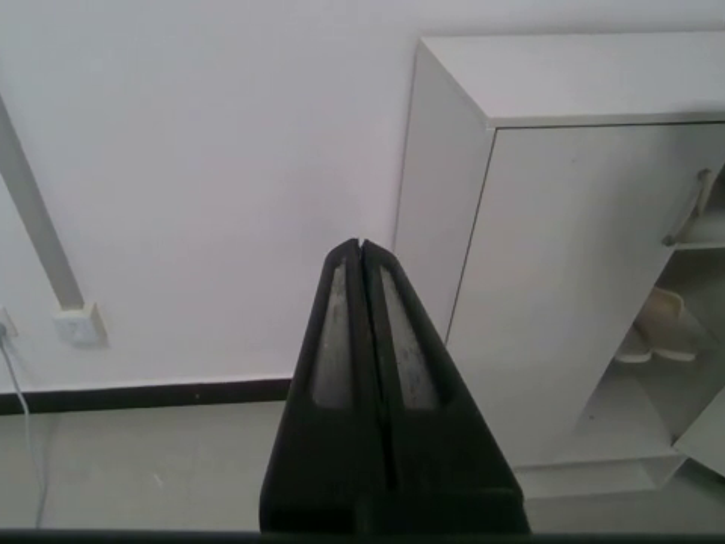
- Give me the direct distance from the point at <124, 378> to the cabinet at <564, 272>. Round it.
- about 0.88 m
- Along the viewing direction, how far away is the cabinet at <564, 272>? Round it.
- about 0.58 m
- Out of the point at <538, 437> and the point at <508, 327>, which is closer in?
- the point at <508, 327>
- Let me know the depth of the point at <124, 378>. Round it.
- about 1.02 m
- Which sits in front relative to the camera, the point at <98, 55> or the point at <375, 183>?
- the point at <98, 55>
